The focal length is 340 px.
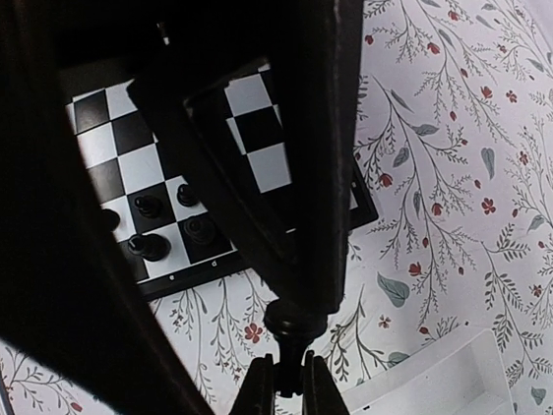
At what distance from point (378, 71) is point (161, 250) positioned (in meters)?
0.242

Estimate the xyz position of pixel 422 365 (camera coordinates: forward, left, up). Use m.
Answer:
(0.221, -0.111, -0.122)

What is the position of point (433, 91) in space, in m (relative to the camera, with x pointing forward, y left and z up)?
(0.287, -0.151, 0.111)

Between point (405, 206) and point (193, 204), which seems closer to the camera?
point (193, 204)

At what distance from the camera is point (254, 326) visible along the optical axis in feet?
0.778

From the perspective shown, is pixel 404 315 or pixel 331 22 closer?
pixel 331 22

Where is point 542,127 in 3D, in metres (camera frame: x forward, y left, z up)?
(0.295, -0.308, 0.091)

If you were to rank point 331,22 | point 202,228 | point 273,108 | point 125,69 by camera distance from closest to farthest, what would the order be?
1. point 331,22
2. point 125,69
3. point 202,228
4. point 273,108

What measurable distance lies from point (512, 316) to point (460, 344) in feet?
0.300

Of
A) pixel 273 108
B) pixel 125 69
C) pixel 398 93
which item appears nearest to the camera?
pixel 125 69

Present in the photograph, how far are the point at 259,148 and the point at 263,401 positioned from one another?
0.646ft

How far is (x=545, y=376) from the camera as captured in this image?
0.244 m

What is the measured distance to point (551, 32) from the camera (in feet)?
1.080

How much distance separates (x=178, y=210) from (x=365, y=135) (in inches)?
6.40

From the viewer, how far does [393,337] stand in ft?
0.797

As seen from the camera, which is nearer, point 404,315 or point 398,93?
point 404,315

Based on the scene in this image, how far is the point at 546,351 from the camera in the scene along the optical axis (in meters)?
0.249

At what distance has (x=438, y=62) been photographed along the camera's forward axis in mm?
295

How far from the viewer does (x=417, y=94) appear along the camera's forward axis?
0.933ft

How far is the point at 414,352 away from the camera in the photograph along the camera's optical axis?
24.2 centimetres

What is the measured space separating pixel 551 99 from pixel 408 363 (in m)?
0.359

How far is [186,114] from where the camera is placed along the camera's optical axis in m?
0.079

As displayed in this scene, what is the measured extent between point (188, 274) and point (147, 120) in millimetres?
158
